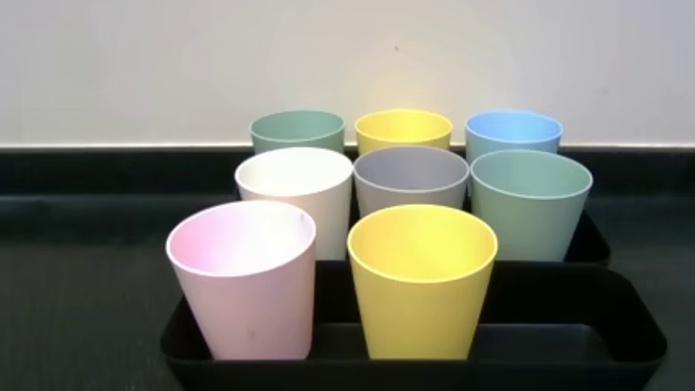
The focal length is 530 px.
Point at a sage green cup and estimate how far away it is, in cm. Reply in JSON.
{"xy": [550, 179], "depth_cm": 37.8}
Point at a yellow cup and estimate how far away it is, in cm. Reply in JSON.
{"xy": [422, 246], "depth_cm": 30.9}
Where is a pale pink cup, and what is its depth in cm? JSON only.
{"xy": [241, 246], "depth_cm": 30.0}
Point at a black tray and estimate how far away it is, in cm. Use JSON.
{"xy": [571, 344], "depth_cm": 33.8}
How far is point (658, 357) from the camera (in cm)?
27.3
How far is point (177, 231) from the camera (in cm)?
27.5
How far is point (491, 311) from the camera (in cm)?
34.9
